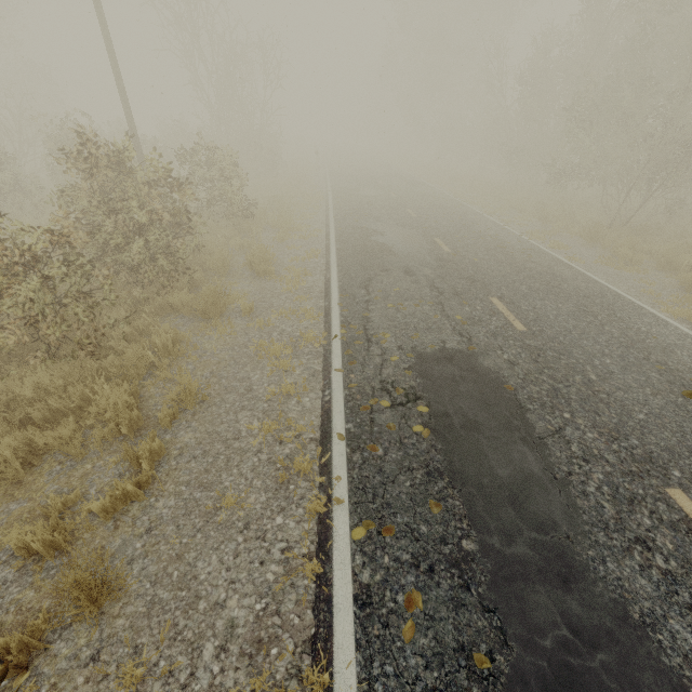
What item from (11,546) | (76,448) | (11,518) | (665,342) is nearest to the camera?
(11,546)

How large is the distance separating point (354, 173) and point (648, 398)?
27.7 metres

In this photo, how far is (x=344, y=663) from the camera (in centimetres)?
261

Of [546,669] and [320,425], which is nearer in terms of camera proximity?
[546,669]

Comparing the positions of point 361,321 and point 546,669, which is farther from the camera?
point 361,321

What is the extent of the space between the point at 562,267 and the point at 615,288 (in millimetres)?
1527

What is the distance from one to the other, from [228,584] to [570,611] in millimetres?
2940

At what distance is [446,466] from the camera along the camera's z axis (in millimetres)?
4059

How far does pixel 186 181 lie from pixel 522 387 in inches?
360

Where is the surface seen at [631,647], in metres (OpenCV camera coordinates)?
(2.18, 2.30, 2.64)

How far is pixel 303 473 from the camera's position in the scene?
4.14 metres

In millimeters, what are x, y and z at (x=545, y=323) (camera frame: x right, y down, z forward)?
(4034, -448, 6996)

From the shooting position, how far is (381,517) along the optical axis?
3.56 meters

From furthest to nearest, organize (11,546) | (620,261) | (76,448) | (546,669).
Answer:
(620,261) > (76,448) > (11,546) > (546,669)

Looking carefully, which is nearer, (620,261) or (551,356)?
(551,356)

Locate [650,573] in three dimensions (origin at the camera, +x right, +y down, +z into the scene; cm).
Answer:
(271, 202, 308)

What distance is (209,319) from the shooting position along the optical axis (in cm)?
744

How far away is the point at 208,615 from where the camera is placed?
2977mm

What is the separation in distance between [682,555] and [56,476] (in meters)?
6.66

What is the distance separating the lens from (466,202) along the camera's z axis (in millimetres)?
18844

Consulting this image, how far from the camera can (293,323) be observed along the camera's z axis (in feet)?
24.1
